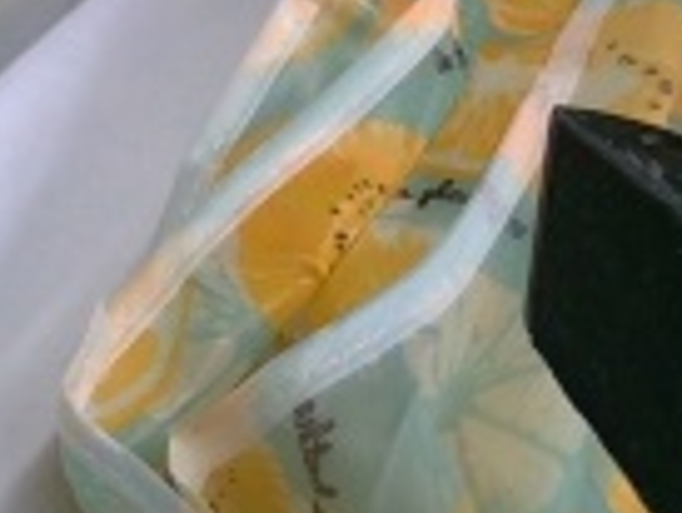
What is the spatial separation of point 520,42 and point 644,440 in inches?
5.17

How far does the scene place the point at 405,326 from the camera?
15.7 centimetres

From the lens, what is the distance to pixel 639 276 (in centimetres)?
9.4

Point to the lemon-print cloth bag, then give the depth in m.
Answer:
(455, 316), 0.167 m

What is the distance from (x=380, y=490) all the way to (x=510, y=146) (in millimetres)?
70

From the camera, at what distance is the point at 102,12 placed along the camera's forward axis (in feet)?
0.757

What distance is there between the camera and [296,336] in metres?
0.165

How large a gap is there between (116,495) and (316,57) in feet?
0.279

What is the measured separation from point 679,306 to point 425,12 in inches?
4.53

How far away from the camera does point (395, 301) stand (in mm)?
160

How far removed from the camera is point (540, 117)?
194mm

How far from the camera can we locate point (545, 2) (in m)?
0.260

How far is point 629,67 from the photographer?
0.193 meters

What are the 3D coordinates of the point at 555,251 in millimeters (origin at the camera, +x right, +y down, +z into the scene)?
(20, -1, 108)

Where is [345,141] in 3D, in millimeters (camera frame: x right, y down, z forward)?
(0, -19, 182)
